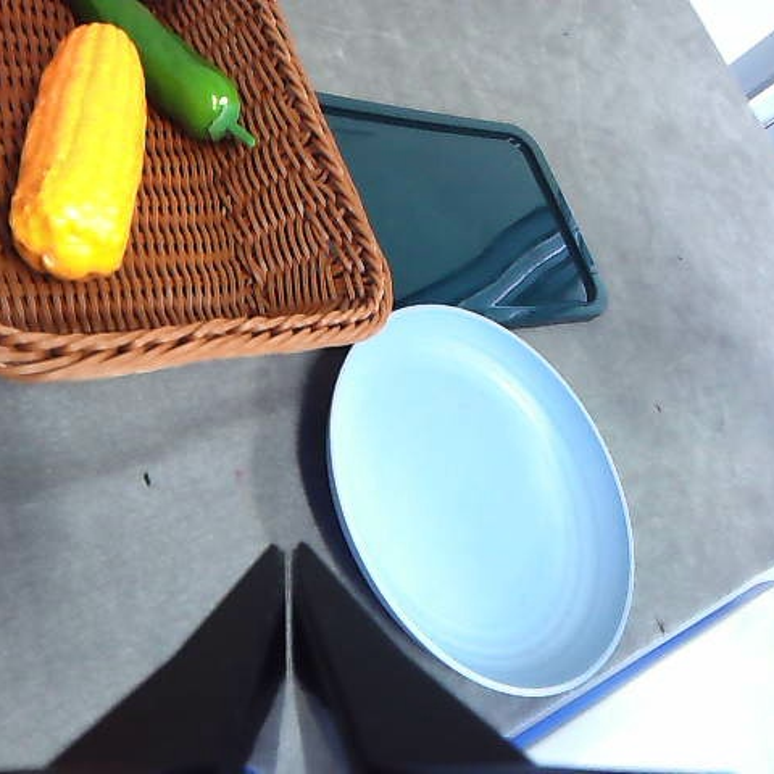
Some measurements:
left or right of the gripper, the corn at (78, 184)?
left

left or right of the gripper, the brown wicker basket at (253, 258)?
left

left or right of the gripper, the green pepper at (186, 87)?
left

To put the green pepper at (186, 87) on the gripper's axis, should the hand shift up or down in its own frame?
up

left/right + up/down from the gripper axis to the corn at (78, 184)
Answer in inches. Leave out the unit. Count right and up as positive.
[-3.1, 1.8]

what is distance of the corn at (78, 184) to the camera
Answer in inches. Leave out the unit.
10.6

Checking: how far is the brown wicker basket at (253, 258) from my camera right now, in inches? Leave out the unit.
14.2

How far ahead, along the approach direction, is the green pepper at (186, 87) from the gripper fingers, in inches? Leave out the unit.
10.7

